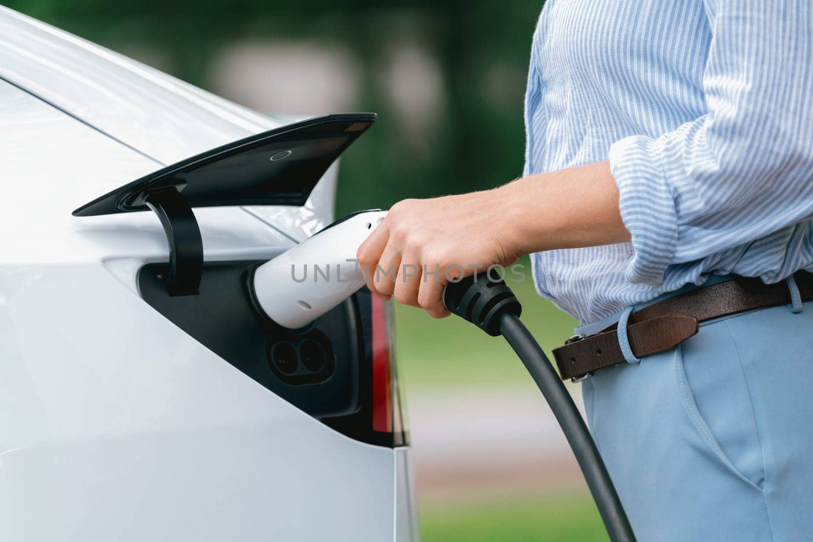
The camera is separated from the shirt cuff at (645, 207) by 977 mm.
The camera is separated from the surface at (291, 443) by 1143 mm.
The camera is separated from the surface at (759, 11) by 939 mm.
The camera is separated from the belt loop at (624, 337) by 1097 mm.
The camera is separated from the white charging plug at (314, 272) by 1153 mm.
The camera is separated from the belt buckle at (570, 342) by 1166 mm.
